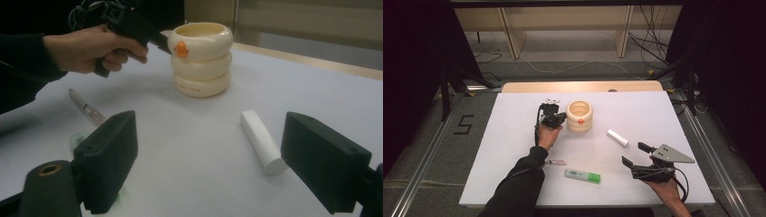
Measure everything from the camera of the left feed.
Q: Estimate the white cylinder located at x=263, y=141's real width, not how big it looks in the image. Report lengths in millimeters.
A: about 24 mm
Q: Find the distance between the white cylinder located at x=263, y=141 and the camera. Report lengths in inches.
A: about 8.5 in
